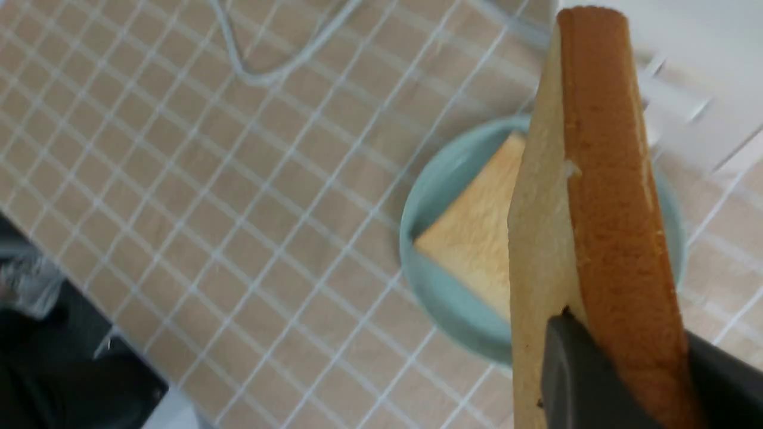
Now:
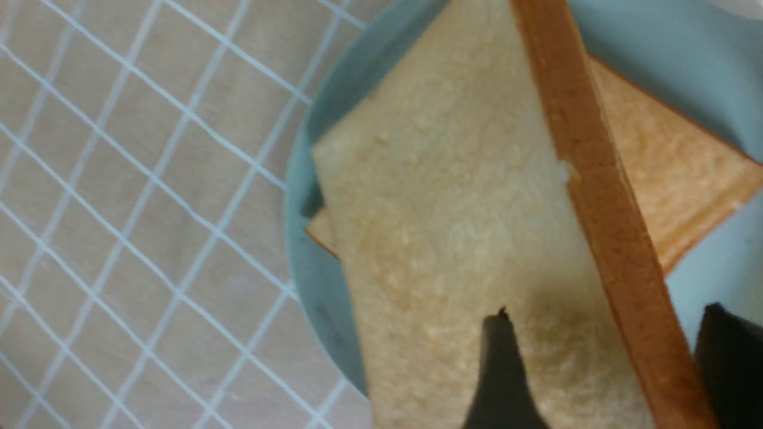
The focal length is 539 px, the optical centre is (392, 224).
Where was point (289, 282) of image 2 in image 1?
[395, 276]
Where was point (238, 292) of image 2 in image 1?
[359, 284]
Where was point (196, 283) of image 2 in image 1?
[330, 280]
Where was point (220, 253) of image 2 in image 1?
[347, 262]
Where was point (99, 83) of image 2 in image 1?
[271, 154]
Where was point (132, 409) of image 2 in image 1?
[276, 362]
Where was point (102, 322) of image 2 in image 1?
[258, 305]
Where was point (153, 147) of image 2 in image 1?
[307, 194]
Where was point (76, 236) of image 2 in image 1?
[244, 249]
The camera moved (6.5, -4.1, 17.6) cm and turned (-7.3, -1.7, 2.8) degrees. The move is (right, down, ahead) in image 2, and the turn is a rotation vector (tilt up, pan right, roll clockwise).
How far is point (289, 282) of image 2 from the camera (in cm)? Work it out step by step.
In image 1: (395, 276)
Lens distortion: small
Without the rotation = (395, 276) rotated by (7.3, 1.7, -2.8) degrees = (412, 207)
Parallax in x = 412 − 289 = 123 px
Pixels from centre = 412 − 392 = 20 px
Depth = (focal length × move right − pixels from centre × move ahead) / parallax = (539 × 6.5 − 20 × 17.6) / 123 = (3503.5 − 352) / 123 = 3151.5 / 123 = 25.6 cm
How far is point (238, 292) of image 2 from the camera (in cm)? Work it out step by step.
In image 1: (359, 284)
Lens distortion: small
Without the rotation = (359, 284) rotated by (7.3, 1.7, -2.8) degrees = (376, 216)
Parallax in x = 376 − 238 = 138 px
Pixels from centre = 376 − 392 = -16 px
Depth = (focal length × move right − pixels from centre × move ahead) / parallax = (539 × 6.5 − (-16) × 17.6) / 138 = (3503.5 − (-281.6)) / 138 = 3785.1 / 138 = 27.4 cm
